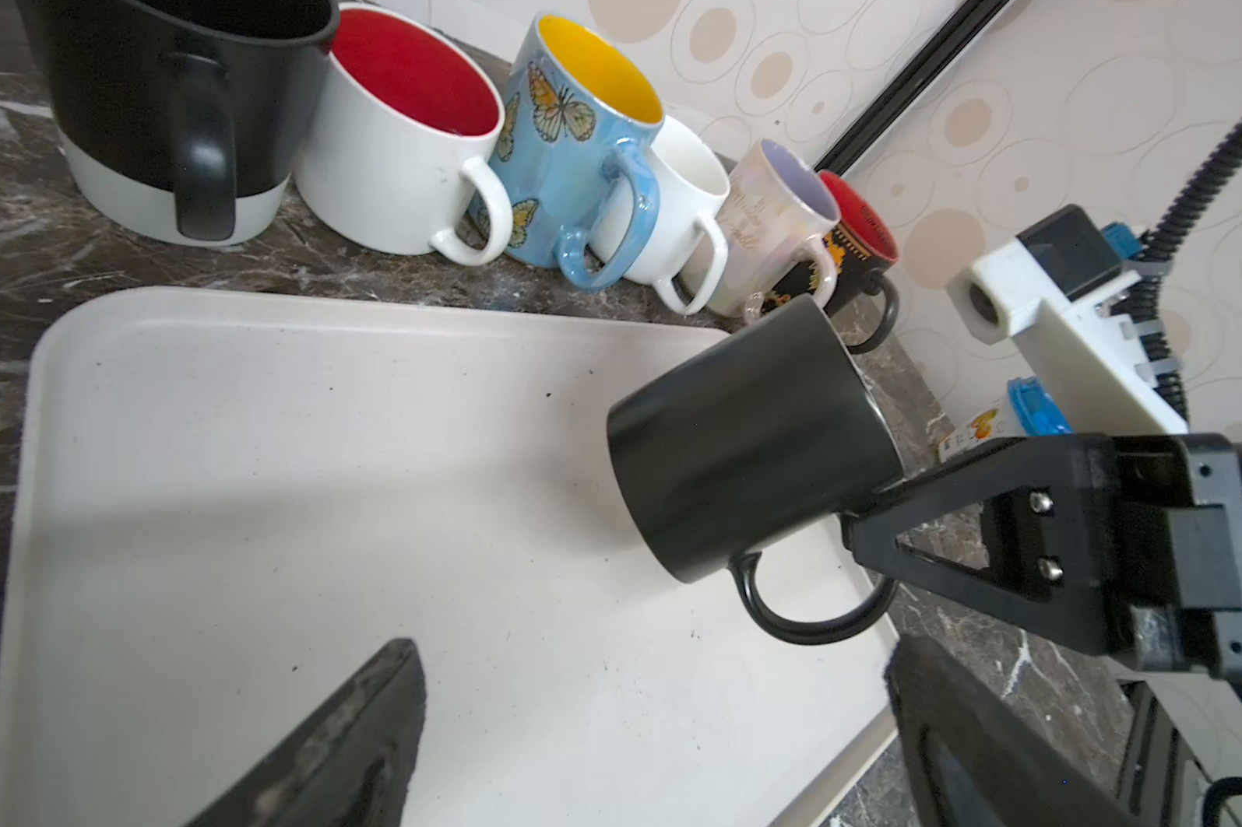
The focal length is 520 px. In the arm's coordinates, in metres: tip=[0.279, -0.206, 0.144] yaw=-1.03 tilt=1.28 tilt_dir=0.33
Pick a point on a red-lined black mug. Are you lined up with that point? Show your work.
Red-lined black mug: pixel (860, 243)
Where the gripper would land, going straight down: (423, 780)
Error right in the picture ≈ 0.222 m
Error up in the picture ≈ 0.339 m
Picture right, in the arm's axes = (cos(yaw), sin(yaw)) = (cos(-1.03), sin(-1.03)) = (0.515, -0.857)
Picture up, in the arm's axes = (-sin(yaw), cos(yaw)) = (0.857, 0.515)
Move = error right · picture right + error up · picture up = 0.222 · (0.515, -0.857) + 0.339 · (0.857, 0.515) = (0.405, -0.016) m
New position = tip + move = (0.279, -0.206) + (0.405, -0.016) = (0.684, -0.222) m
Distance to move = √(0.405² + (-0.016)²) = 0.405 m
Lined up (within 0.02 m)? 0.405 ≥ 0.02, so no
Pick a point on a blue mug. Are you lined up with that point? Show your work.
Blue mug: pixel (585, 113)
Where the gripper would land, going straight down: (423, 780)
Error right in the picture ≈ -0.024 m, ignoring height (the point only appears right of the landing spot because of the viewpoint)
Error up in the picture ≈ 0.249 m
Picture right, in the arm's axes = (cos(yaw), sin(yaw)) = (cos(-1.03), sin(-1.03)) = (0.515, -0.857)
Picture up, in the arm's axes = (-sin(yaw), cos(yaw)) = (0.857, 0.515)
Move = error right · picture right + error up · picture up = -0.024 · (0.515, -0.857) + 0.249 · (0.857, 0.515) = (0.201, 0.149) m
New position = tip + move = (0.279, -0.206) + (0.201, 0.149) = (0.480, -0.057) m
Distance to move = √(0.201² + 0.149²) = 0.250 m
Lined up (within 0.02 m)? 0.250 ≥ 0.02, so no
